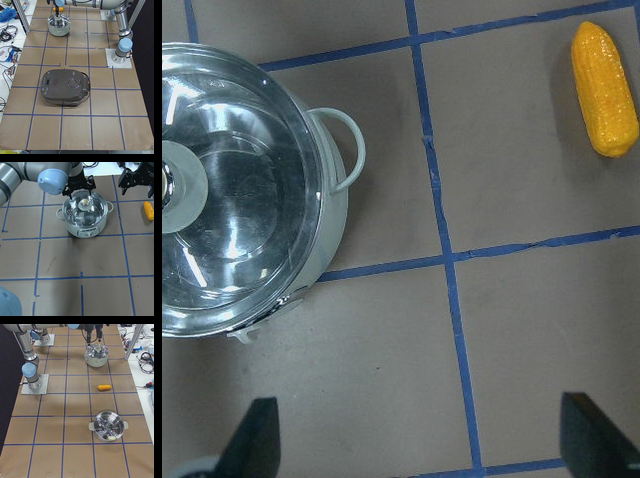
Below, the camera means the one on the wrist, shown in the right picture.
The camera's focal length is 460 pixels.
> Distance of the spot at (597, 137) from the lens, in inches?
~18 in.
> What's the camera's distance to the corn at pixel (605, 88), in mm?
~452 mm.
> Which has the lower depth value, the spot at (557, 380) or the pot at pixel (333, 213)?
The pot at pixel (333, 213).
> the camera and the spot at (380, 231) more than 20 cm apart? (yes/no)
Yes.
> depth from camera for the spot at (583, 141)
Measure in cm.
~49 cm.
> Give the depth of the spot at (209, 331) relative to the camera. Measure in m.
~0.39 m.
